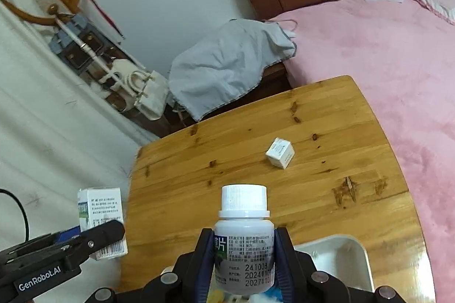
Q: So between the grey cloth at <226, 65> and the bottle, which one is the smaller item in reality?
Options: the bottle | the grey cloth
A: the bottle
Q: Does the bottle lie closer to the camera than the grey cloth at <226, 65>, or farther from it?
Options: farther | closer
A: closer
Q: Destination is the small white box at <281, 151>. Moving the grey cloth at <226, 65> there: closer to the camera or farther from the camera?
Options: closer | farther
A: closer
